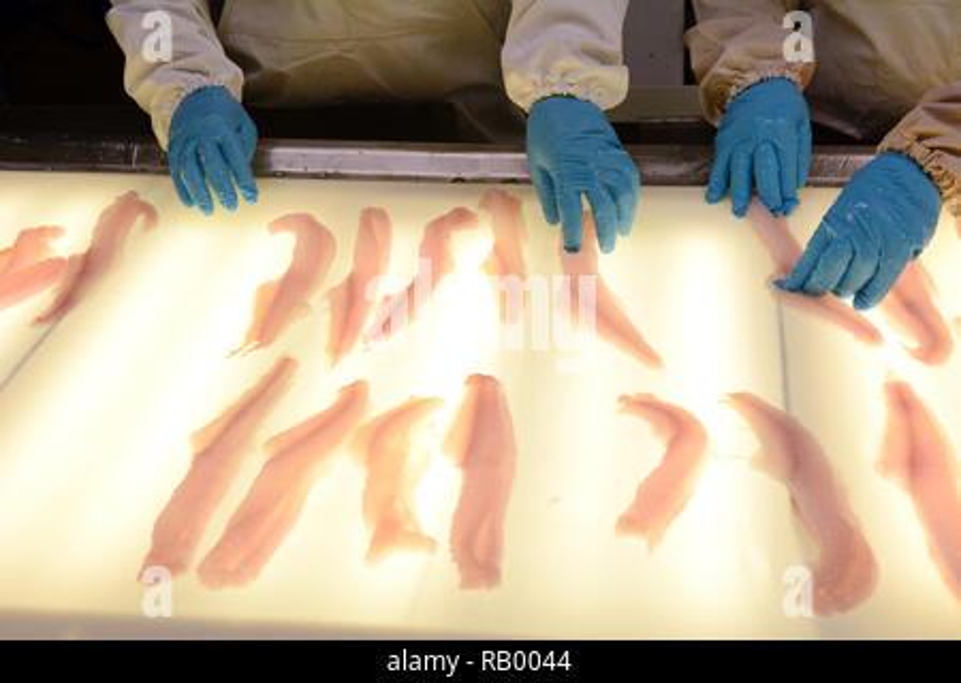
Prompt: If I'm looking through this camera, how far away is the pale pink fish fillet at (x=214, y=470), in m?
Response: 1.12

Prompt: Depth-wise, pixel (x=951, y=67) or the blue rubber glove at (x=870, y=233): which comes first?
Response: blue rubber glove at (x=870, y=233)

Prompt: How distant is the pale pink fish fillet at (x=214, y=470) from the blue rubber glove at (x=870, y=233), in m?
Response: 0.66

